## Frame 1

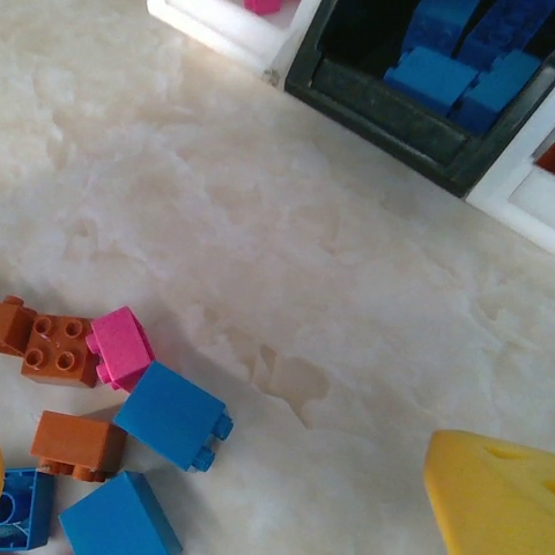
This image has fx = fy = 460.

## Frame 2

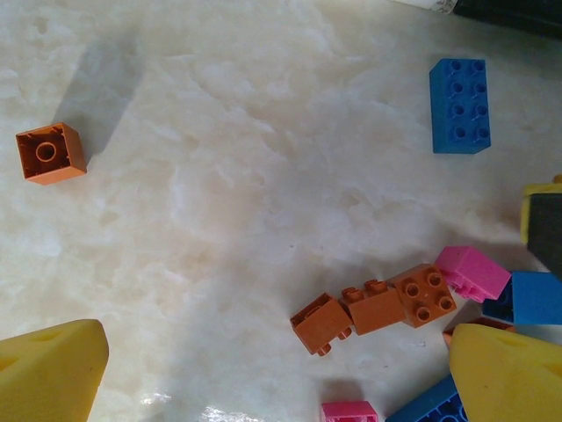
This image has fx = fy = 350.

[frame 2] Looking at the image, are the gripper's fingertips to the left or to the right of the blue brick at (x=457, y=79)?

Left

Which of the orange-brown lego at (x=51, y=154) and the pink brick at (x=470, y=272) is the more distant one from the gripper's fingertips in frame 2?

The orange-brown lego

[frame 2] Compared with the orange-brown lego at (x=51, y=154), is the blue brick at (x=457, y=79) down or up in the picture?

Up

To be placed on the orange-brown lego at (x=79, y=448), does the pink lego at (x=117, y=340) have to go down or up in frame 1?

Down

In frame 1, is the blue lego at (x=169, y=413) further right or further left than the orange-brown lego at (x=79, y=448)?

Right

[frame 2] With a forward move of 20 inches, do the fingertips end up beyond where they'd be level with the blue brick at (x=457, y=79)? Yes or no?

Yes

